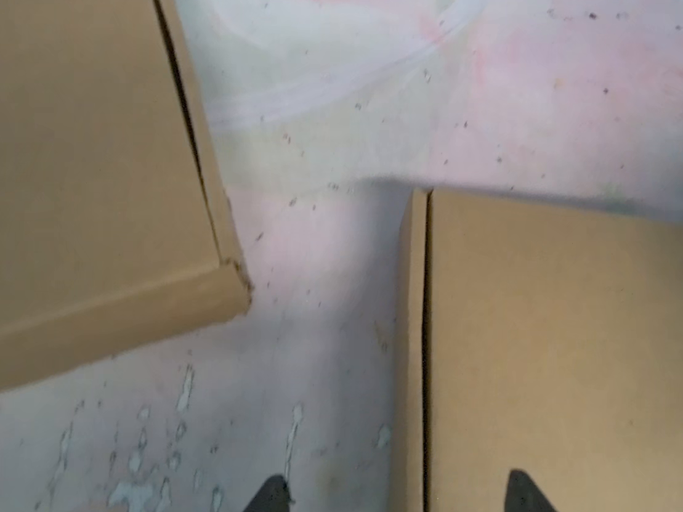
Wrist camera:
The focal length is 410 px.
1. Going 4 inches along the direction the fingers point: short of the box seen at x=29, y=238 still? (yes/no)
no
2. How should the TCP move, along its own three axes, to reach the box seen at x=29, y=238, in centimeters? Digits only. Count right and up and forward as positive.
(-11.9, 3.0, 6.5)
